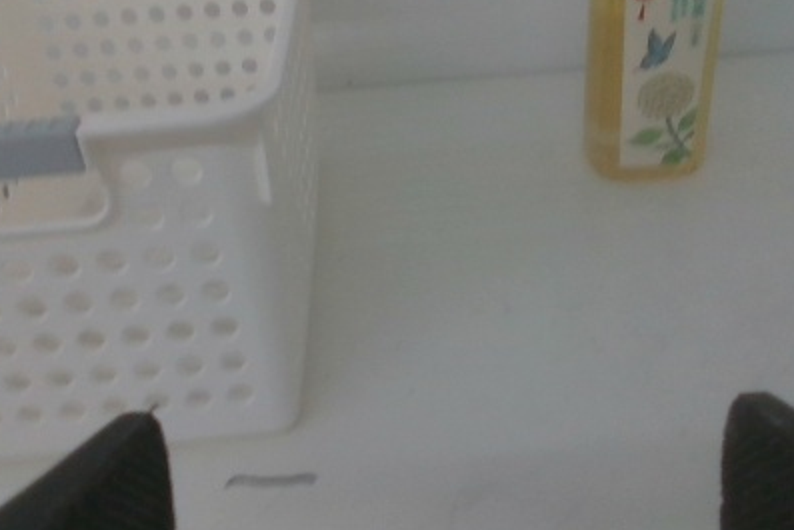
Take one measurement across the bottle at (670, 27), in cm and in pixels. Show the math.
True size ≈ 6.0 cm
Endpoints: (590, 24), (718, 30)
Apparent size = √((718 − 590)² + (30 − 24)²) = 128 px
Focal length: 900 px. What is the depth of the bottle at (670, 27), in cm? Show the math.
Distance = focal length × true size ÷ apparent size = 900 × 6.0 ÷ 128 = 42.2 cm
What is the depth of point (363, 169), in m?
0.528
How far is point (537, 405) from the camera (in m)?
0.355
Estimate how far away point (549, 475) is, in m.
0.324
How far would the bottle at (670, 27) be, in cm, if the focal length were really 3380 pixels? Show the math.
Distance = focal length × true size ÷ apparent size = 3380 × 6.0 ÷ 128 = 158.4 cm
